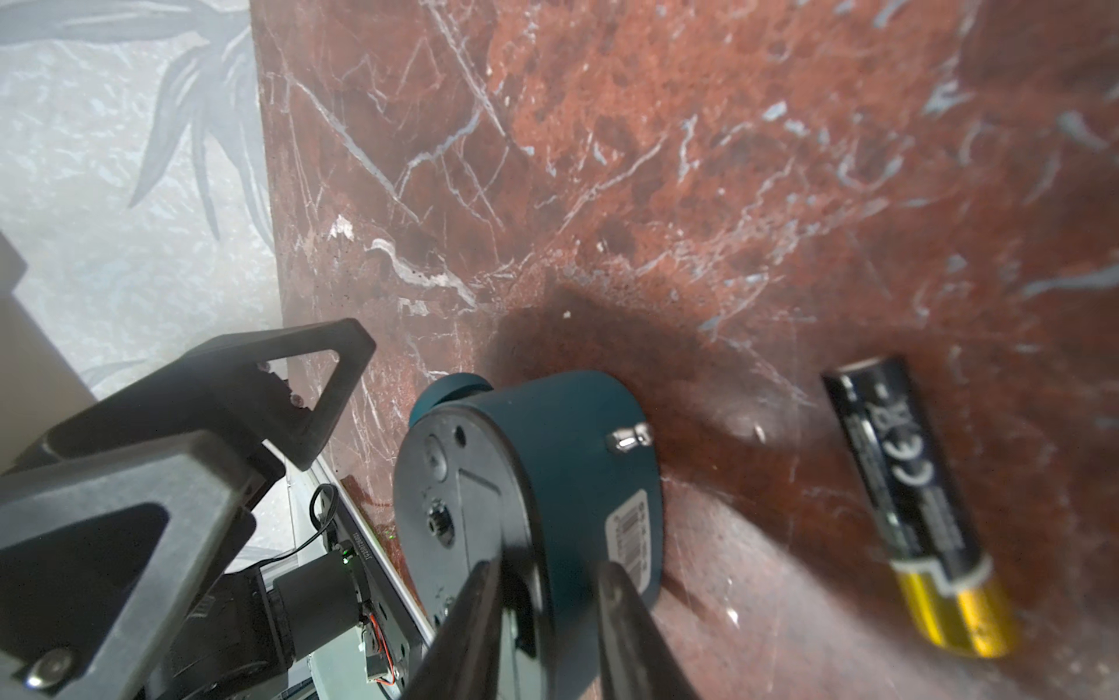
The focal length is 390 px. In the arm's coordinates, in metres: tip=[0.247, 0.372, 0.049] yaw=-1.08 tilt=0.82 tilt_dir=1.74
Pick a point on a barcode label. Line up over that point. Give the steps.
Barcode label: pixel (630, 532)
Where the gripper would land: (549, 576)
Gap right in the picture ≈ 0.007 m
Gap up in the picture ≈ 0.003 m
Picture right, in the arm's axes = (cos(yaw), sin(yaw)) = (cos(-1.08), sin(-1.08)) = (0.471, -0.882)
Picture up, in the arm's axes = (-sin(yaw), cos(yaw)) = (0.882, 0.471)
Move = gap right × picture right + gap up × picture up = 0.007 × (0.471, -0.882) + 0.003 × (0.882, 0.471) = (0.006, -0.005) m
New position = tip + move = (0.247, 0.372) + (0.006, -0.005) = (0.253, 0.367) m
Length of the move = √(0.006² + (-0.005)²) = 0.008 m
Lined up before moving (within 0.02 m)? 0.008 < 0.02, so yes
